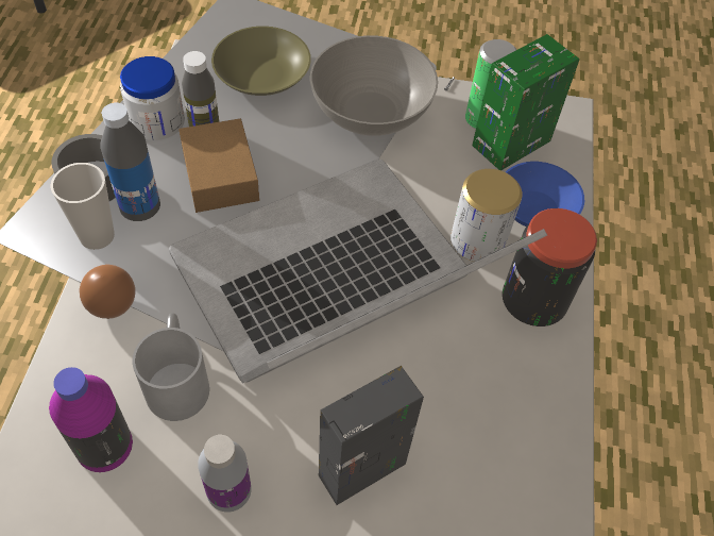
Measured from the camera, the point at (431, 68) is 118.9 centimeters away.
The distance between the camera and the cup at (86, 212) comes out to 98.1 centimeters.
From the lens, the can at (485, 213) is about 99.0 centimeters away.
The jar at (152, 97) appears at a camera distance of 110.0 centimeters.
The camera is separated from the mug at (169, 367) by 96.1 centimeters.
Measured from the camera, the point at (393, 117) is 121.4 centimeters away.
By my estimate, the point at (605, 220) is 200.9 centimeters from the camera.
The distance between the camera and the point at (22, 136) comes out to 207.5 centimeters.
